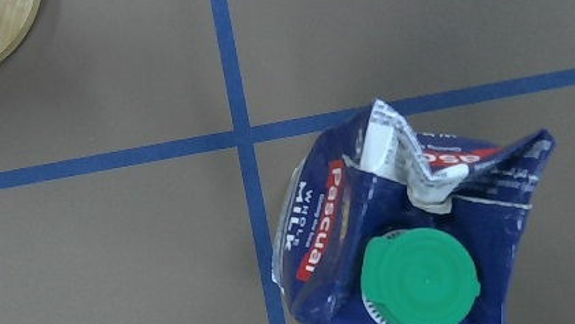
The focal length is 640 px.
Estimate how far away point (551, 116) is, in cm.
38.5
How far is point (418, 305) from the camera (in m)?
0.19
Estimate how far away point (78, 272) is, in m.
0.38
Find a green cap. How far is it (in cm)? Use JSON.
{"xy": [417, 282], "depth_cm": 18.9}
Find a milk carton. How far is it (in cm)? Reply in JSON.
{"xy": [414, 246], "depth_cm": 18.9}
